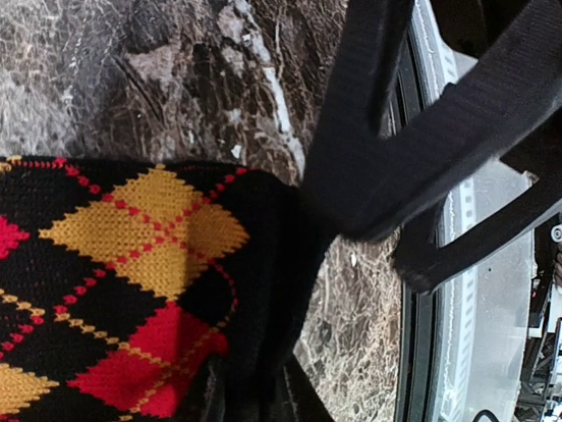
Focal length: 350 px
How much up or down, in tool terms, separates the jaws' aim from the knit? Round it.

Up: 4 centimeters

